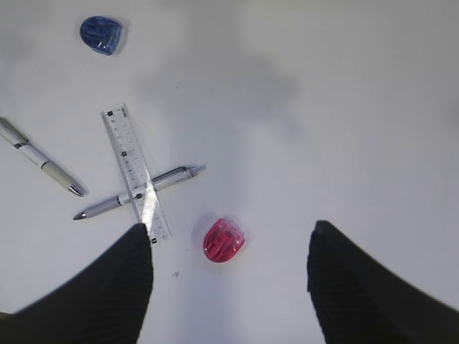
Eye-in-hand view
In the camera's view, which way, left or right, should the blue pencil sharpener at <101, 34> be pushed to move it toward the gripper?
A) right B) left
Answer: A) right
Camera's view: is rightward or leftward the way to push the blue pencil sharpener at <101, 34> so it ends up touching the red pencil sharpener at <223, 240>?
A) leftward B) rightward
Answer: B) rightward
